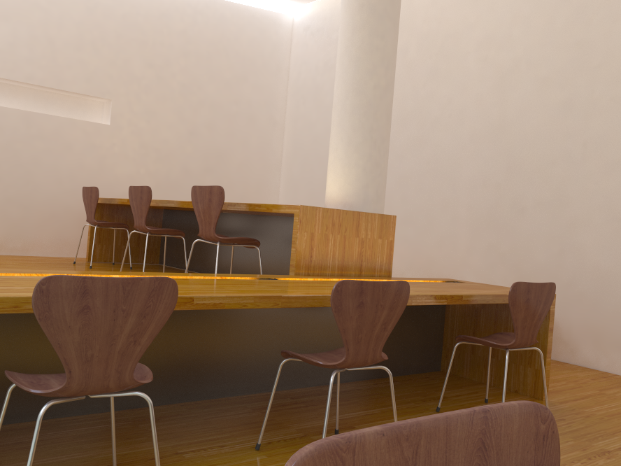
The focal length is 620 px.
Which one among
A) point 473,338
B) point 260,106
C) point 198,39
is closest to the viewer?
point 473,338

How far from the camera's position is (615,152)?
4.59m

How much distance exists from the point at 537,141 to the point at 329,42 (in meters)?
3.05

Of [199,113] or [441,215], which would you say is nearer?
[441,215]

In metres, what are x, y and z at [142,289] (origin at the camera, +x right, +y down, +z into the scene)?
(-0.45, 0.15, 1.65)

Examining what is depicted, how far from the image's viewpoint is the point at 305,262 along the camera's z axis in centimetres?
339

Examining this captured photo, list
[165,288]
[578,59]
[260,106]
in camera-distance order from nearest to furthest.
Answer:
1. [165,288]
2. [578,59]
3. [260,106]

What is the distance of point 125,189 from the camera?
21.3 feet

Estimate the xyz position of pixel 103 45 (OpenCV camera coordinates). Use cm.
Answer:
(-211, -192, 626)

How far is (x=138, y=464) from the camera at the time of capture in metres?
2.14

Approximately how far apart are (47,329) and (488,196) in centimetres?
449

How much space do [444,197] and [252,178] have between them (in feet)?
8.61

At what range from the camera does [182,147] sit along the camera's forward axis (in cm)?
689

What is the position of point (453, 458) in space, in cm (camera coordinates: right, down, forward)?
(14, 22, 60)

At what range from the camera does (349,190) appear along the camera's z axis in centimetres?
426

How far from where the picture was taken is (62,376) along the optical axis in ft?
5.90

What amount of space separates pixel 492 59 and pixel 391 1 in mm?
1561

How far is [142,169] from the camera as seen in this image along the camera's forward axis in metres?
6.60

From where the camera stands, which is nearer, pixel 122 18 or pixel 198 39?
pixel 122 18

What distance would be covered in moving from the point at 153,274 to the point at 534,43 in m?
3.94

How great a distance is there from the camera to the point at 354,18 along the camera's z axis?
169 inches

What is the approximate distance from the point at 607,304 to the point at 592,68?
1788 millimetres

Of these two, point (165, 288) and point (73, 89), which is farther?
point (73, 89)
